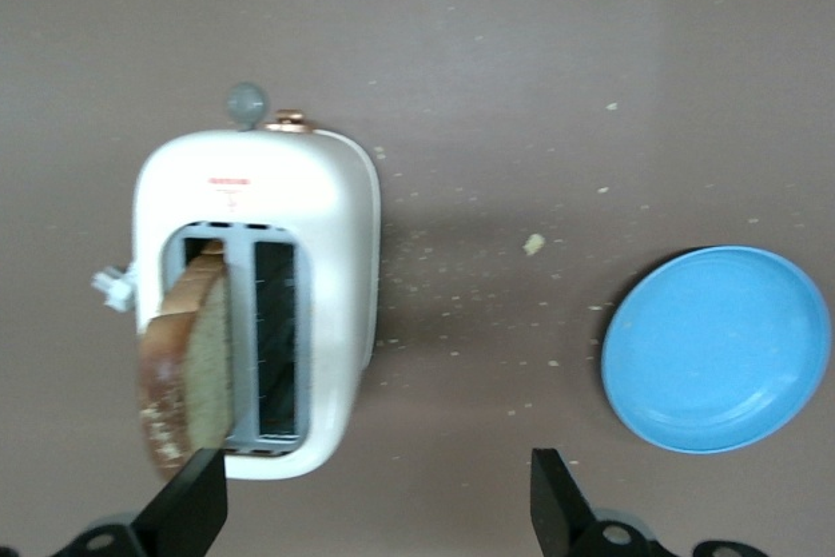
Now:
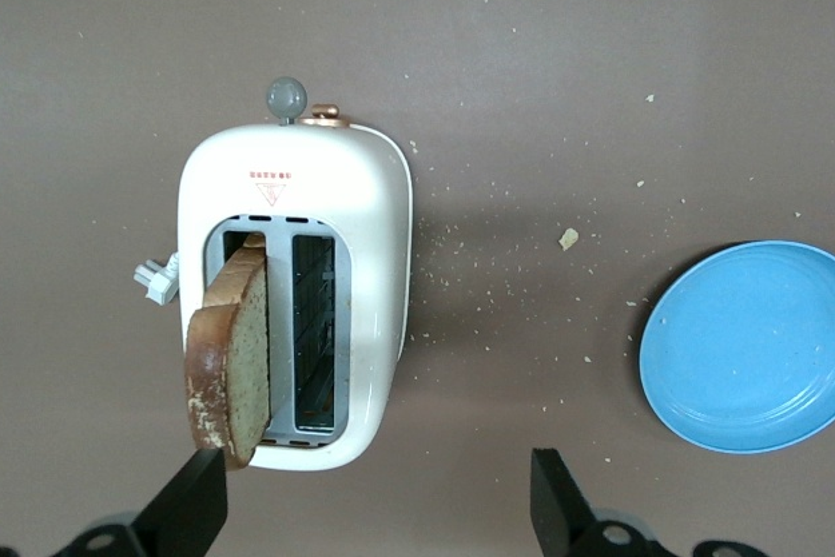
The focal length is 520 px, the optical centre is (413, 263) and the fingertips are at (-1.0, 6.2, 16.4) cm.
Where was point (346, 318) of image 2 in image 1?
[309, 324]
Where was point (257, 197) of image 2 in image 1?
[217, 203]
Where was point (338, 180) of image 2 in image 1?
[299, 187]
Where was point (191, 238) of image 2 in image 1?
[149, 245]
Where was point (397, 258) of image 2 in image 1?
[360, 264]
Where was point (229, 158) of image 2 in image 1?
[188, 163]
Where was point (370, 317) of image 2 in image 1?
[332, 323]
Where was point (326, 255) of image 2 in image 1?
[289, 261]
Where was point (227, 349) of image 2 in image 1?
[183, 358]
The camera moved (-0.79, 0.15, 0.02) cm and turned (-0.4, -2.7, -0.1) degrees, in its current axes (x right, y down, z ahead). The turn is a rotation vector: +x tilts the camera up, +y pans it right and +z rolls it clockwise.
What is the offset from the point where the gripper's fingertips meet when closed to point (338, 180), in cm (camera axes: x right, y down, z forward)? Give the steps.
Match in image 1: (299, 187)
Lens distortion: small
Corrected for the turn = (299, 187) rotated by (0.4, 2.7, 0.1) degrees = (324, 184)
Shift in x = 324 − 338 = -14 px
Pixels from centre = 324 − 413 = -89 px
Depth = (focal length × move right − pixels from centre × move ahead) / shift = (520 × (-0.79) − (-89) × 0.02) / (-14) = (-410.8 − (-1.78)) / (-14) = -409.02 / (-14) = 29.2 cm
Right of the camera = (x − centre x) × depth / focal length = (338 − 413) × 29.2 / 520 = -4.2 cm
Down from the camera = (y − centre y) × depth / focal length = (180 − 263) × 29.2 / 520 = -4.7 cm
From the fingertips = (right, down, depth) − fingertips = (-4.2, -4.7, 29.2) − (-1.0, 6.2, 16.4) = (-3.2, -10.9, 12.8) cm
Would the fingertips close on that exact spot? no
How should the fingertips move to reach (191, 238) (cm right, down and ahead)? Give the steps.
Match in image 1: (149, 245)
Lens distortion: small, but the point shifts too little to triangulate reliably
Estimated depth ≈ 30.3 cm
Right of the camera = (x − centre x) × depth / focal length = (191 − 413) × 30.3 / 520 = -12.9 cm
Down from the camera = (y − centre y) × depth / focal length = (238 − 263) × 30.3 / 520 = -1.5 cm
From the fingertips = (right, down, depth) − fingertips = (-12.9, -1.5, 30.3) − (-1.0, 6.2, 16.4) = (-11.9, -7.7, 13.9) cm
Would the fingertips close on that exact spot? no
